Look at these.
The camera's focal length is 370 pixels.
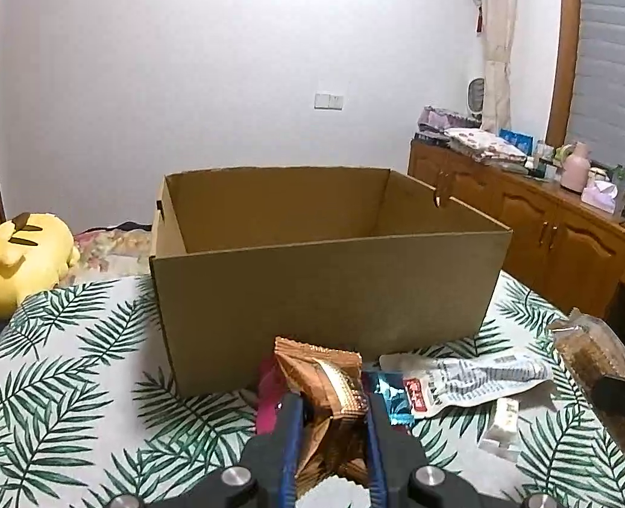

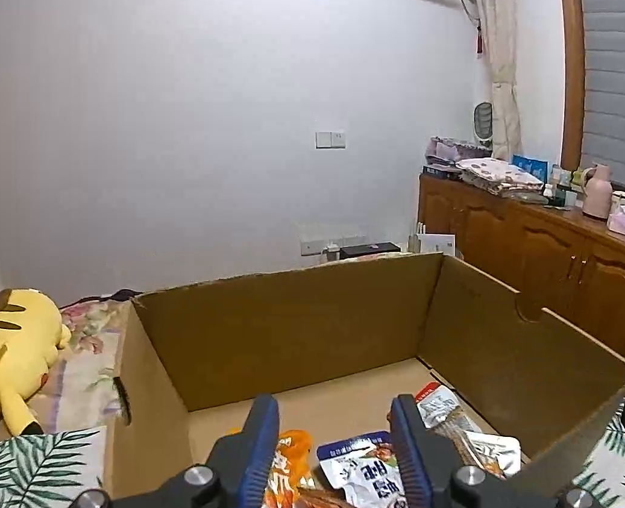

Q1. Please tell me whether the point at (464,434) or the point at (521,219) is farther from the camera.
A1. The point at (521,219)

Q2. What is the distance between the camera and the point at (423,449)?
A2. 82 mm

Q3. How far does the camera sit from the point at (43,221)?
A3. 1536 mm

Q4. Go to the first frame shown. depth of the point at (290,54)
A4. 1848 mm

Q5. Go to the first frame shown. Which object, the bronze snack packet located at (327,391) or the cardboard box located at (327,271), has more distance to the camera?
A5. The cardboard box

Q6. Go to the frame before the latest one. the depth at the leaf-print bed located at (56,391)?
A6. 249 mm

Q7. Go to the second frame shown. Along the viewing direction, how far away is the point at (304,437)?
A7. 278 mm

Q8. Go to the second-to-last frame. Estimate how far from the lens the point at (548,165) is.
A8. 1612 mm

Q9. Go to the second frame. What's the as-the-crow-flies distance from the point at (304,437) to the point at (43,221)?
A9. 1897 mm

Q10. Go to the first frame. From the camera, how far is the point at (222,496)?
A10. 66 mm

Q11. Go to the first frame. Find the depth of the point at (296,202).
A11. 481 mm

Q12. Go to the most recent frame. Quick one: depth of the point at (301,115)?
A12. 1870 mm

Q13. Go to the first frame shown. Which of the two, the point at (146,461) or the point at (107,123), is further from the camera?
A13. The point at (107,123)

